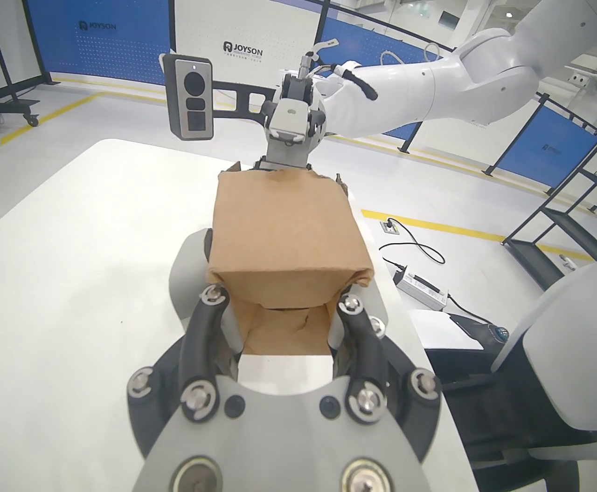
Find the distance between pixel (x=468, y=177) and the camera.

2.81 m.

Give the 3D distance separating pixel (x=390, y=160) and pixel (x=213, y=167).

2.74 m.

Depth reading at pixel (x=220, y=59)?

2.26 m.

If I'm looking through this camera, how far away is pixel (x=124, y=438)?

0.17 m.

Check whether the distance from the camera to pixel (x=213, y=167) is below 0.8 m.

Yes.

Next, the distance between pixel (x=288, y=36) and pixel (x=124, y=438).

3.02 m.

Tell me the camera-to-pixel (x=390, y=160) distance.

2.64 m.

